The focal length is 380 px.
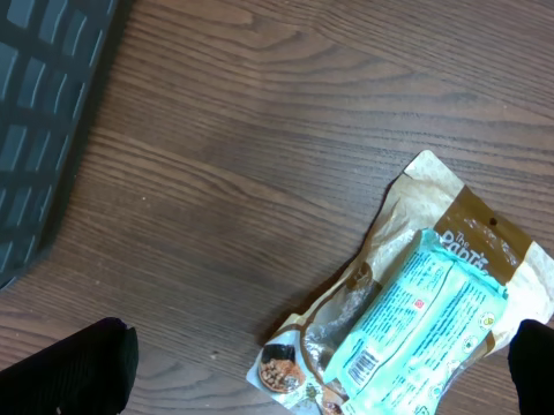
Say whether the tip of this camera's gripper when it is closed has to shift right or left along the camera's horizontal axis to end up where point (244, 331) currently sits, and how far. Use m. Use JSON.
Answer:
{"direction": "left", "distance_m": 0.034}

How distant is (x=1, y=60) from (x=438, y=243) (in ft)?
0.887

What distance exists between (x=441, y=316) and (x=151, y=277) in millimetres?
223

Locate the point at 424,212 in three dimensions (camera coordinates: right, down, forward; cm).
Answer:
(11.0, 0.4, 27.2)

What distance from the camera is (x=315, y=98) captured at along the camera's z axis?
0.293 m

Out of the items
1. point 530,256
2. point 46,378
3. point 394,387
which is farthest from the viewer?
point 530,256

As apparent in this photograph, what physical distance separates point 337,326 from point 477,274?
0.345 ft

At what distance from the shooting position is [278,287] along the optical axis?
0.304m

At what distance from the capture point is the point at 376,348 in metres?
0.249

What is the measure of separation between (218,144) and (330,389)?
20.3 centimetres

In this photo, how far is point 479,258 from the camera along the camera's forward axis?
0.265 meters

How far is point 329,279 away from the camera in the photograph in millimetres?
301

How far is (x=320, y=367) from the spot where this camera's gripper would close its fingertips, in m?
0.196

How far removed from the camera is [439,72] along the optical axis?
0.284 meters

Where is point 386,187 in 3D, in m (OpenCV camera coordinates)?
(0.087, -0.016, 0.293)

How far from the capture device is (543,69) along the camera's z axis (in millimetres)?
277

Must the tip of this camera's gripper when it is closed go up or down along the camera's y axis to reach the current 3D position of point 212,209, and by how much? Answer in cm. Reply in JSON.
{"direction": "up", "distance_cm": 3.2}

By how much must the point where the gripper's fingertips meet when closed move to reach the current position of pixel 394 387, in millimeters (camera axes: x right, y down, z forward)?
(71, 88, 150)

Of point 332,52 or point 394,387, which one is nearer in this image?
point 394,387

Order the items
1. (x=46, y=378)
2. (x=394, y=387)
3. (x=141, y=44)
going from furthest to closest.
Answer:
1. (x=141, y=44)
2. (x=394, y=387)
3. (x=46, y=378)

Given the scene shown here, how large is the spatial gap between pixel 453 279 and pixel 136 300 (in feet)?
0.801

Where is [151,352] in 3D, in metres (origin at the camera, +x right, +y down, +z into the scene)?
(-0.102, 0.119, 0.317)

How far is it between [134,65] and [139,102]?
29 millimetres

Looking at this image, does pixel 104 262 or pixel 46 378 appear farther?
pixel 104 262

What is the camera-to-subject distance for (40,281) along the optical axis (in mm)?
320

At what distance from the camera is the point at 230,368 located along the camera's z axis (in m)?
0.312

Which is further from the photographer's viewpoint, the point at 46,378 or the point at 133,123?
the point at 133,123
